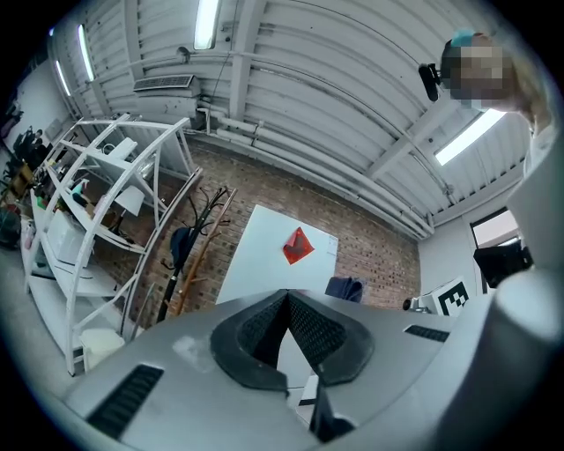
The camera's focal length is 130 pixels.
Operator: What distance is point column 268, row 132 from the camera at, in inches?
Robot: About 48.4 in from the camera.
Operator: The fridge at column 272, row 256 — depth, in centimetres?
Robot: Depth: 60.3 cm.
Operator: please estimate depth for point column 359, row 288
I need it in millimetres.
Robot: Around 158 mm.
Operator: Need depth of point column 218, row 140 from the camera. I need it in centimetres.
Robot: Point column 218, row 140 sits about 155.6 cm away.
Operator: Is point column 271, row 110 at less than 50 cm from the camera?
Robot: no
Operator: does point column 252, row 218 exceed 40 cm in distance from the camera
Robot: yes
